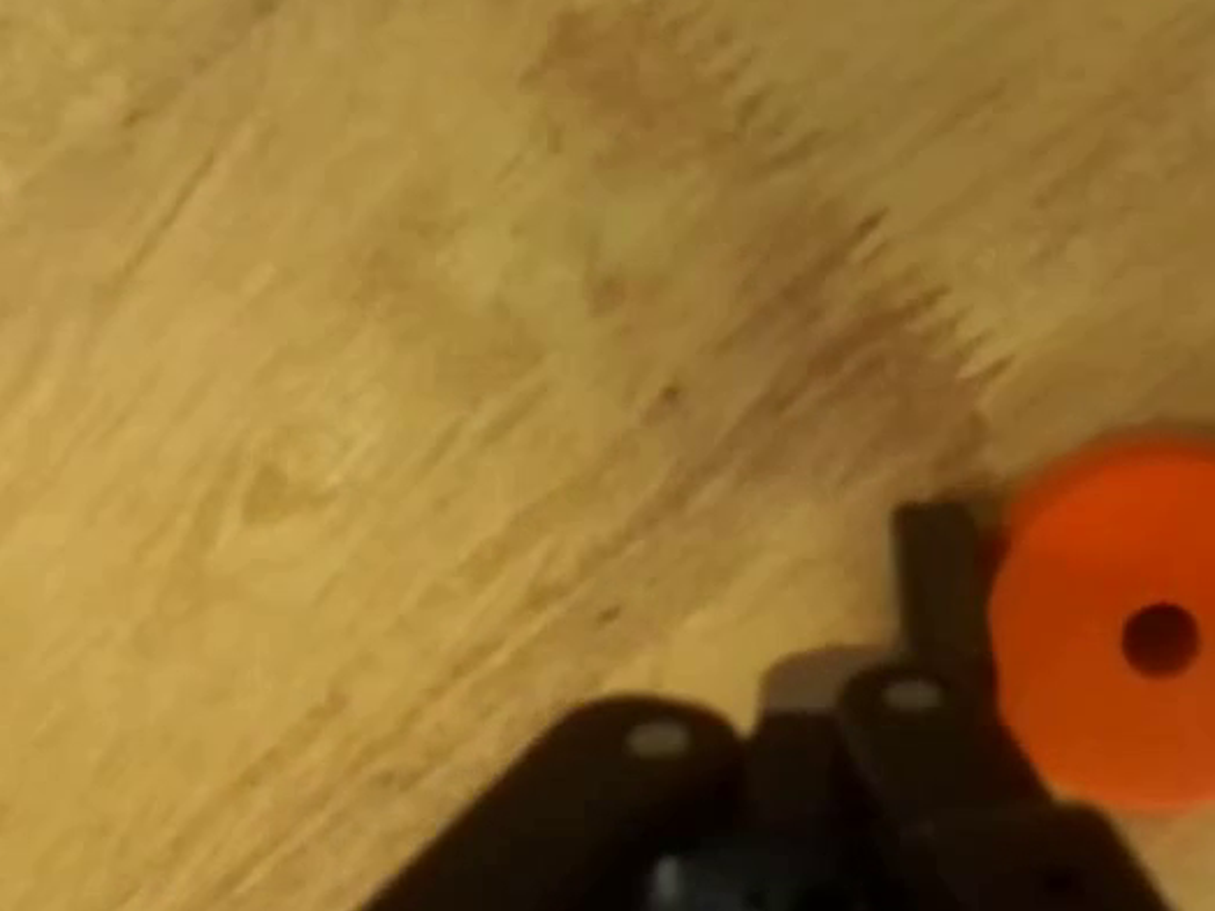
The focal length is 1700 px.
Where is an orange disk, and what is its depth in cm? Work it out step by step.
Pixel: (1192, 722)
Opposite edges: (1150, 430), (1190, 810)
Size in the image = √((1190 − 1150)² + (810 − 430)²) = 382 px
Physical size ≈ 3.7 cm
Distance = focal length × physical size / size in the image = 1700 × 3.7 / 382 = 16.5 cm
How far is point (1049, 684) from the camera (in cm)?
16.5
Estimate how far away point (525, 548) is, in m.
0.175
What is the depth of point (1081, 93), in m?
0.163
